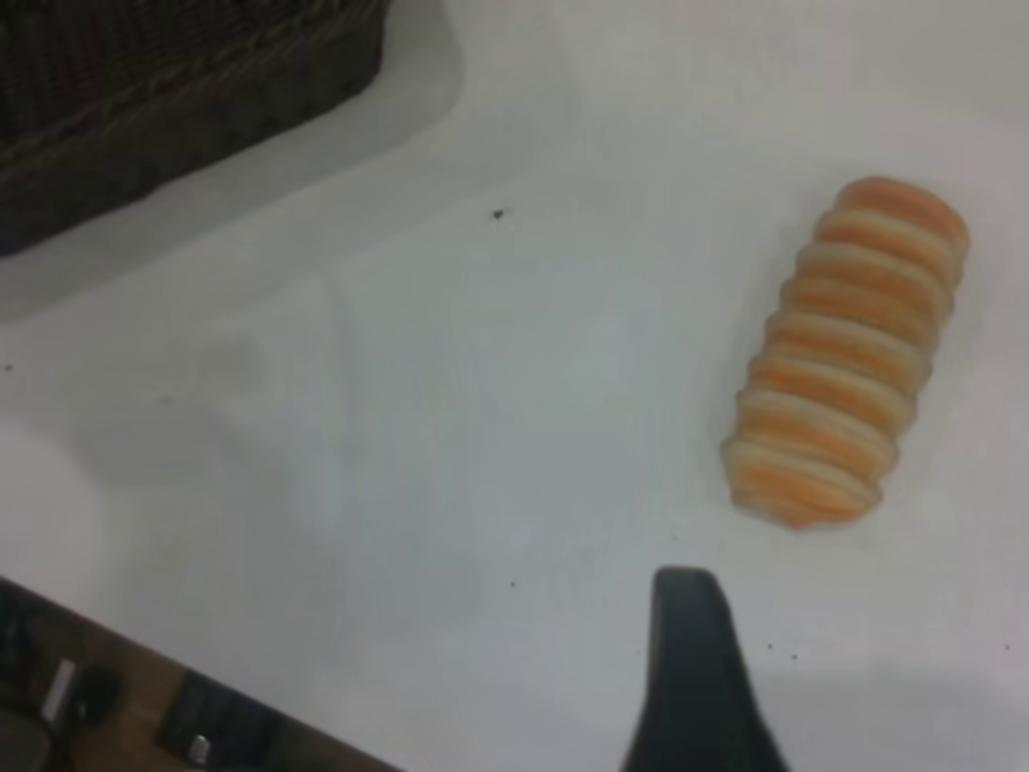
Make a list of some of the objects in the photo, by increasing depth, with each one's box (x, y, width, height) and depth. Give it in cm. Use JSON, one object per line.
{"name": "brown bread roll", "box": [722, 177, 248, 351], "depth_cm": 37.4}
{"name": "dark brown wicker basket", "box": [0, 0, 387, 256], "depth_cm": 43.3}

